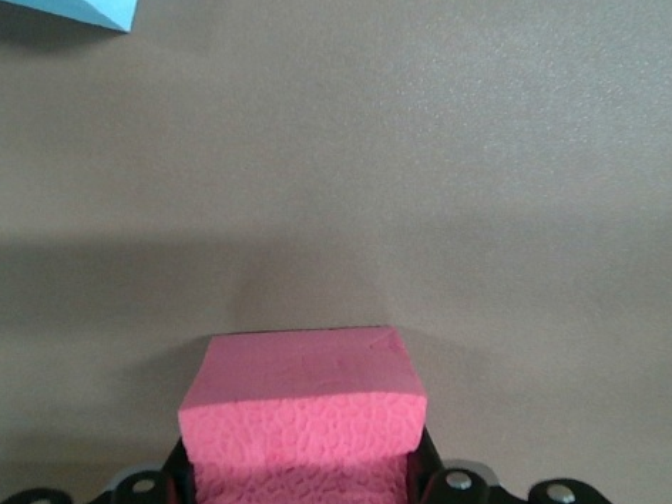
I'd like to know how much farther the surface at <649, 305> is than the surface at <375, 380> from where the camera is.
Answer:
Close to 5.4 cm.
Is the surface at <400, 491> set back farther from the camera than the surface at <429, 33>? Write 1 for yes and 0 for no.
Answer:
0
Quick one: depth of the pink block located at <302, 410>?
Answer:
About 12.3 cm from the camera.
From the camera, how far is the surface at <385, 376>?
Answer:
13.6 cm, roughly.
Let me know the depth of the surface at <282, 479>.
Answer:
Roughly 12.5 cm.
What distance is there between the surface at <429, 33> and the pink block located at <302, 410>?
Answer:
They're about 12.2 cm apart.
